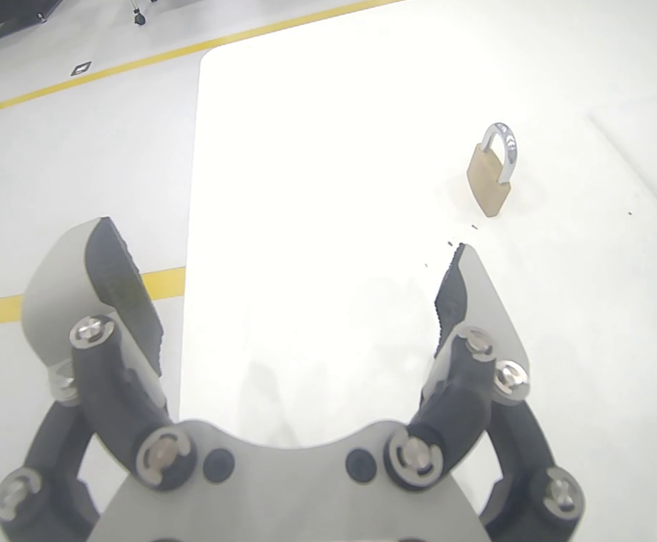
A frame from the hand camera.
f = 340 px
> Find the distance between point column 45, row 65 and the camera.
It's 196.9 centimetres away.
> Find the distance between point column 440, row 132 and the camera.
It's 30.3 centimetres away.
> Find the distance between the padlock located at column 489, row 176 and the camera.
It's 24.0 centimetres away.
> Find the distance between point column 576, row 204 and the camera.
It's 25.7 centimetres away.
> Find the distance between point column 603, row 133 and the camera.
It's 28.2 centimetres away.
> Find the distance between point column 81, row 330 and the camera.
It's 7.2 centimetres away.
